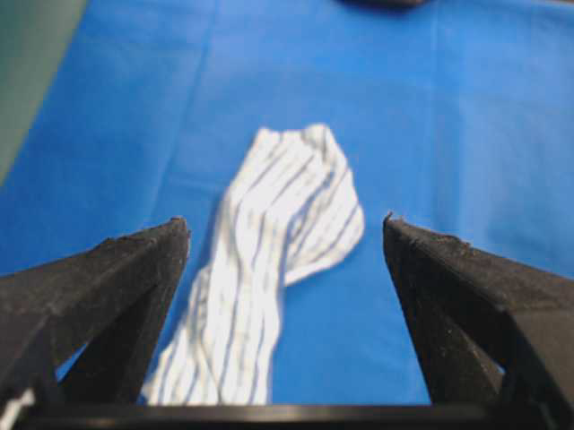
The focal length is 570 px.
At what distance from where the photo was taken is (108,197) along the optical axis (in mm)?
584

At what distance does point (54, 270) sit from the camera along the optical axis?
0.376ft

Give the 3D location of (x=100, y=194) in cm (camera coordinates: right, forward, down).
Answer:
(-18.2, 58.5, -1.7)

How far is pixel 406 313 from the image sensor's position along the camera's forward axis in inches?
5.65

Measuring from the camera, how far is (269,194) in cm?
58.1

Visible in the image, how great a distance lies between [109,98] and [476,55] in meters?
0.44

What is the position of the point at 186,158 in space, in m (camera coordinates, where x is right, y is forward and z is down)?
(-0.098, 0.614, -0.057)

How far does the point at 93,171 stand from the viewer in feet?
1.97

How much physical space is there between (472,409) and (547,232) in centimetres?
54.3

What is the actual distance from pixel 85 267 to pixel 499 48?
697 mm

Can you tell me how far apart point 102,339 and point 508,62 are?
68.1 cm

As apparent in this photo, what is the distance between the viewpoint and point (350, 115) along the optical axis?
2.142ft

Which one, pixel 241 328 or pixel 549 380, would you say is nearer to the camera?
pixel 549 380

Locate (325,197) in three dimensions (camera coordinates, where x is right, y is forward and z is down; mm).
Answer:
(49, 582, -14)

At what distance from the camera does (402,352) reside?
524 mm

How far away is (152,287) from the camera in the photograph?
142mm

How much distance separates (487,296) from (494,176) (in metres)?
0.56

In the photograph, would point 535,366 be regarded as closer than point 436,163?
Yes

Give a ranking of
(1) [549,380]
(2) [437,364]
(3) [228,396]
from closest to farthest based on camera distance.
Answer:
(1) [549,380] → (2) [437,364] → (3) [228,396]

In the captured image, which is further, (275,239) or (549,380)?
(275,239)

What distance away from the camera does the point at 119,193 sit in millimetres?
587

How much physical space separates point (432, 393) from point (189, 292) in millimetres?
428

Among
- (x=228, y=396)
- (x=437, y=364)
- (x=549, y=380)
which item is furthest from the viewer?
(x=228, y=396)
